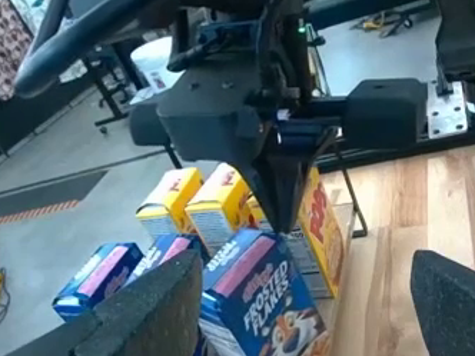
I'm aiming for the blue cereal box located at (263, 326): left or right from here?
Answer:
Left.
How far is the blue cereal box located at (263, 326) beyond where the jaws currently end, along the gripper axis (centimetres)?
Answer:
About 17 centimetres.
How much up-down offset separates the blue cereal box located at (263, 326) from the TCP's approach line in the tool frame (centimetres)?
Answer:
14 centimetres down.
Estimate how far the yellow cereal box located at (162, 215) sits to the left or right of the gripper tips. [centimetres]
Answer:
11 centimetres to the left.
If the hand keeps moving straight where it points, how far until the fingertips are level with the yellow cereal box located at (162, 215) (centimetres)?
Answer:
About 30 centimetres.
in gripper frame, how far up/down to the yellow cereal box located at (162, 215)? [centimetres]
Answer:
11 centimetres down.
